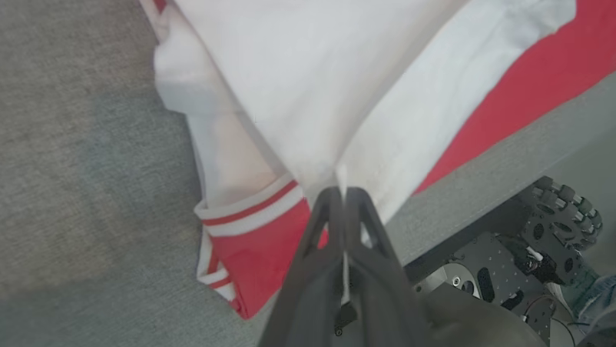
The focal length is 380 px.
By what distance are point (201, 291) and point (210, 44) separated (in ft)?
0.326

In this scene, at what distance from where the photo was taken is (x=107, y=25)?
5.12 inches

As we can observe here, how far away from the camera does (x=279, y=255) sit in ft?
0.529

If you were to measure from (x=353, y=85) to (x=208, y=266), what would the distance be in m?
0.093

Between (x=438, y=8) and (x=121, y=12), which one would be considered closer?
(x=121, y=12)

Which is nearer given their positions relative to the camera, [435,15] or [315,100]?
[315,100]

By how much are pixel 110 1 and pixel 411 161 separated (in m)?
0.111

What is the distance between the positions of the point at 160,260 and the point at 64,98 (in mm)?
66

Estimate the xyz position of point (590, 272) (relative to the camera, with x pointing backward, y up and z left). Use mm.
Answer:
(-670, -196, -551)

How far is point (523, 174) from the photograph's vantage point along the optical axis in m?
0.241

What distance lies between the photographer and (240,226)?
0.142 meters

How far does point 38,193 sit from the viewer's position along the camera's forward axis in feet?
0.429

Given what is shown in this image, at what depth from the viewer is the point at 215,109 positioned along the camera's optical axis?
0.134 m

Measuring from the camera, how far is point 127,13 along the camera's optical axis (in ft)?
0.432

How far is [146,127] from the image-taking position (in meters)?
0.141

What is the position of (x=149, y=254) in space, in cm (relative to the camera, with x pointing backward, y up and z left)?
(-15.0, -3.1, 6.0)

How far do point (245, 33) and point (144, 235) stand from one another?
8.3 cm

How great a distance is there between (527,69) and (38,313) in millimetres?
249

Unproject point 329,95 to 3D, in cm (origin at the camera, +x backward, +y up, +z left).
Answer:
(-13.7, 2.8, -0.8)

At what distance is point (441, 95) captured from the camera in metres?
0.120

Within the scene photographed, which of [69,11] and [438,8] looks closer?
[69,11]
